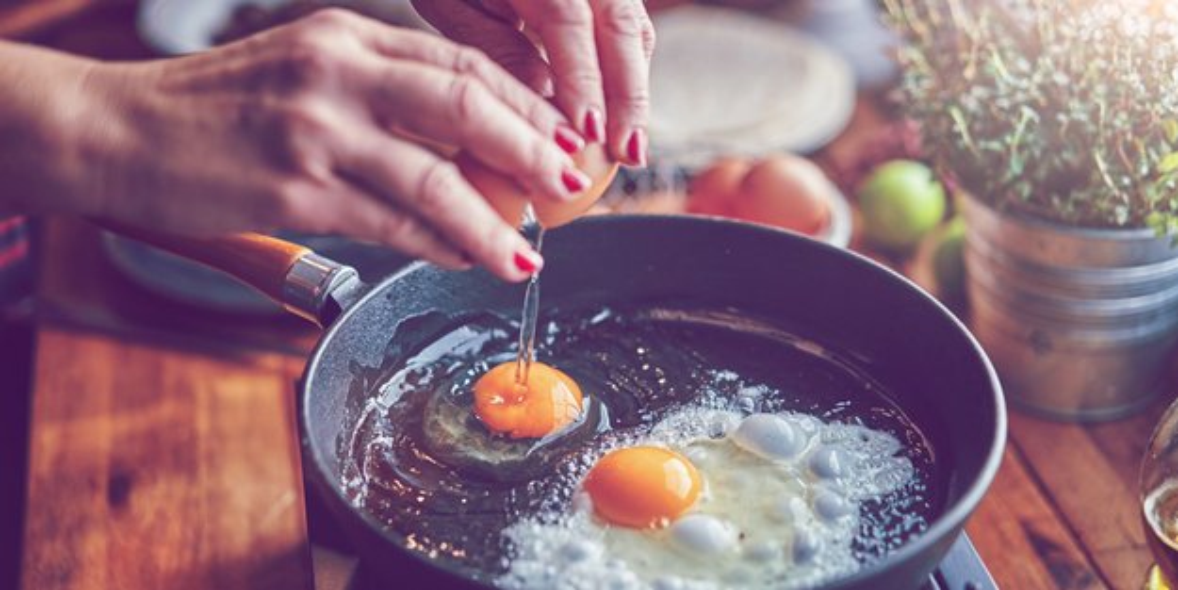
How wide must the gripper open to fit around the pan handle located at <266, 268>? 0.023 m
Tell me the distance from the viewpoint to the brown egg located at <541, 208>. 0.709 m
What's the 3D distance the pan handle located at <266, 268> to the brown egg located at <541, 208>? 0.131 m
